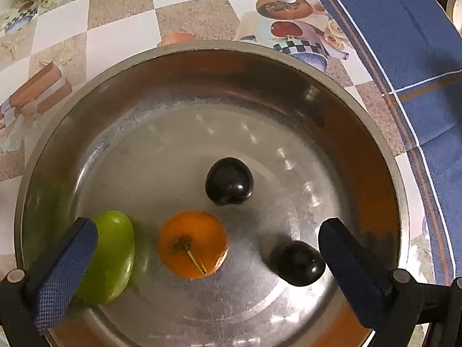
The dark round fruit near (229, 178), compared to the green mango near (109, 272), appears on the right side in the image.
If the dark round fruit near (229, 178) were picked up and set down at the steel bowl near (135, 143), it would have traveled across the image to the left.
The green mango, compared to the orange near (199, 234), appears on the left side in the image.
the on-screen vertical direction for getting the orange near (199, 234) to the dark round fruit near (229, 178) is up
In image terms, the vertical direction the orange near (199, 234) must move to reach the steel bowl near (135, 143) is up.
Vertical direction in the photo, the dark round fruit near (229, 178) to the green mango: down.
